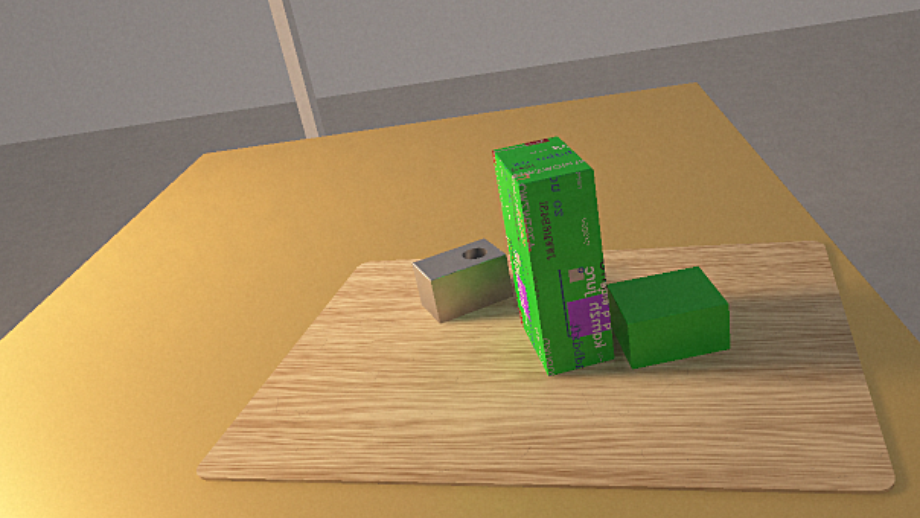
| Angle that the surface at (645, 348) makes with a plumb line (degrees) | 0 deg |
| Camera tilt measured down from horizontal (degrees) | 25 deg |
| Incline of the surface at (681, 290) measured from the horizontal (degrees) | 0 deg |
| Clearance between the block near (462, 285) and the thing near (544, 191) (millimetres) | 42mm |
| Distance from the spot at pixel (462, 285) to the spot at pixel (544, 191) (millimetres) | 157mm |
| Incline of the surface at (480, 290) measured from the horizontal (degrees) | 90 deg |
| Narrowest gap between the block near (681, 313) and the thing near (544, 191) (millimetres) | 8mm |
